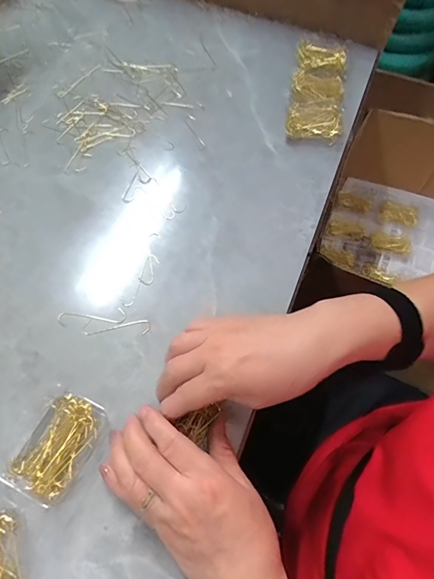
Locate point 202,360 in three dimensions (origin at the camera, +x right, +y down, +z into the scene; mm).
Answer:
(-11, 53, 282)

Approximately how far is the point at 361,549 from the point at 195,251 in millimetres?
290

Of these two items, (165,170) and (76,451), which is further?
(165,170)

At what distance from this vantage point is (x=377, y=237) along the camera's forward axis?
2.347 ft

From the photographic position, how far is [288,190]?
1.461ft

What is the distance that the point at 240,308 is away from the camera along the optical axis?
373 mm

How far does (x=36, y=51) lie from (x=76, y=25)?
0.087 metres

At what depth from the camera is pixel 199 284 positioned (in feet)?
1.269

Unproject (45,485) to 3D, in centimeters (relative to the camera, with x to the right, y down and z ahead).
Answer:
(-13.0, 14.9, 28.8)

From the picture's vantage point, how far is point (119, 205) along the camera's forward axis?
0.429 metres

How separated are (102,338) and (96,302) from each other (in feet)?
0.126

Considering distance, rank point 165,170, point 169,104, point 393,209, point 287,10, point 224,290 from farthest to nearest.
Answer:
1. point 393,209
2. point 287,10
3. point 169,104
4. point 165,170
5. point 224,290

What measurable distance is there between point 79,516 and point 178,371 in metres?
0.135

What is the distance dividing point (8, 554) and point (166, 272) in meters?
0.257

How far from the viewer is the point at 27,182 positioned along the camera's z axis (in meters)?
0.441

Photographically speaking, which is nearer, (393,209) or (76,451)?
(76,451)

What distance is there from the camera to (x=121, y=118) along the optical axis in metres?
0.498

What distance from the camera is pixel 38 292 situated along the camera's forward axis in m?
0.375

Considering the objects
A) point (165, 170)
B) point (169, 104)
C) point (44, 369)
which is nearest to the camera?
point (44, 369)

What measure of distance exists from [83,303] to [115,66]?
384mm

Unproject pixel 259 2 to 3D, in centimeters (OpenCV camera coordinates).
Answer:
(7.5, -50.5, 66.9)

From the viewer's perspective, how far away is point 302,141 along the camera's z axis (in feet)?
1.585

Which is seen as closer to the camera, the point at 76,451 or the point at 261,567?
the point at 261,567
